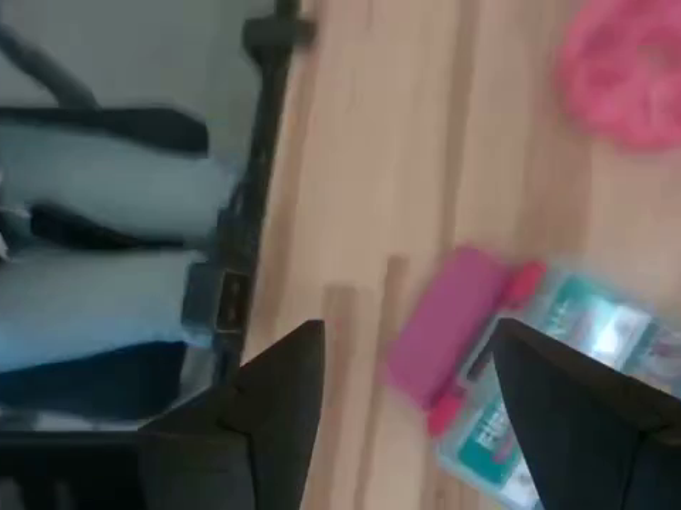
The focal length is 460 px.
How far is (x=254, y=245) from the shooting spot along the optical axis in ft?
1.15

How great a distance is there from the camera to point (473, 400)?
10.73 inches

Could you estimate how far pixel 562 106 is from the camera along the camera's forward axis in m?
0.32

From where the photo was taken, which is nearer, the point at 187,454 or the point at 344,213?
the point at 187,454

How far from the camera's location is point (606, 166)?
312 mm

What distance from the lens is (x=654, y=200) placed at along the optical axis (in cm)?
30.4

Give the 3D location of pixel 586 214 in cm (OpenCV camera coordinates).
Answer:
(17.2, -2.8, 31.1)

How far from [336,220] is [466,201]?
0.10 meters

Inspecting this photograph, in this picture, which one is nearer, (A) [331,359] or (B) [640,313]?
(B) [640,313]

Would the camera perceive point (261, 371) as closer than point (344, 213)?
Yes

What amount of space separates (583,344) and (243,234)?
243 mm

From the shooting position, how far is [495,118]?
0.33 meters

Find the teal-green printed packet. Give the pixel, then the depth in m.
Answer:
[586,320], 0.257 m

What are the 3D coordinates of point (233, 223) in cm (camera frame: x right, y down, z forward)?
(-8.0, -2.4, 34.9)

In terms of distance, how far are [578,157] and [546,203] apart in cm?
4.0

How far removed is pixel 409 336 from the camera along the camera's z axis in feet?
0.96

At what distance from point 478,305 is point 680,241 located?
153mm

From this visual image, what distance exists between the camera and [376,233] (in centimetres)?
33.6
